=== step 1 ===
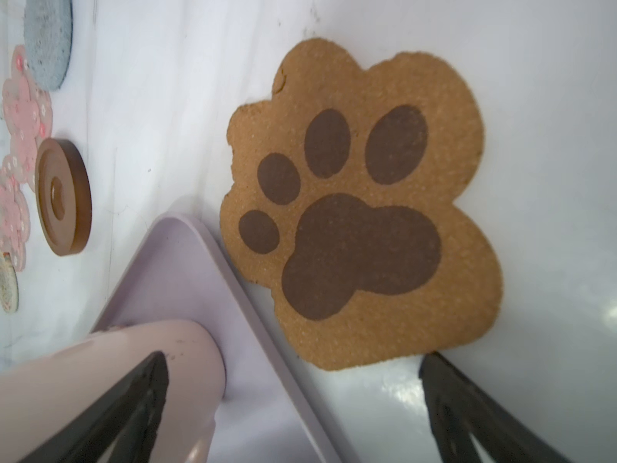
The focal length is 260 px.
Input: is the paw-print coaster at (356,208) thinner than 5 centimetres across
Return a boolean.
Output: False
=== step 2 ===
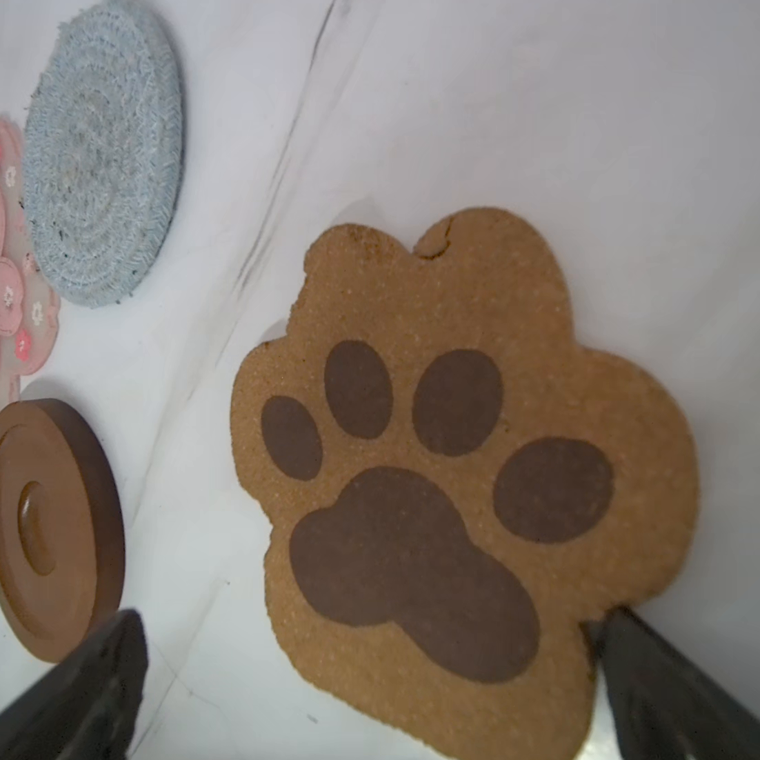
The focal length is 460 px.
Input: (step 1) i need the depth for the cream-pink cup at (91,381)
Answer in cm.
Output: Close to 10.3 centimetres.
